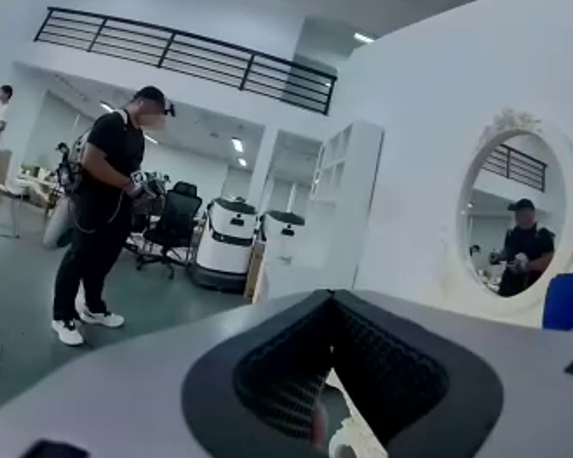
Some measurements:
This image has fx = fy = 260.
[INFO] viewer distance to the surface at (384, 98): 6.2 feet.
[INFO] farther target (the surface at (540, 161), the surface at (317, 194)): The surface at (317, 194).
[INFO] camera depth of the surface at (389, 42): 6.4 feet.
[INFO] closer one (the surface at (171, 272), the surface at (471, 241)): The surface at (471, 241).
